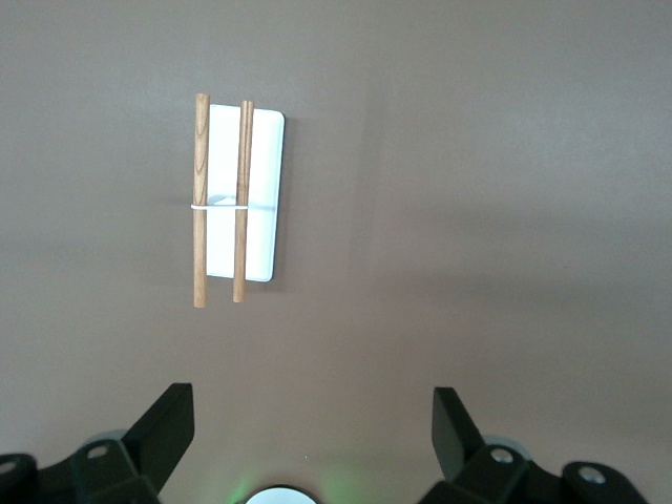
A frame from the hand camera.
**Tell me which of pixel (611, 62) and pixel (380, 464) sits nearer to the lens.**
Pixel (611, 62)

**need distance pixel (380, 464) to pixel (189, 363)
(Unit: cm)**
35.2 cm

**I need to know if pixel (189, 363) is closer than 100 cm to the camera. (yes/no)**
Yes

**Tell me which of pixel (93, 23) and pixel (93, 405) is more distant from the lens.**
Pixel (93, 405)

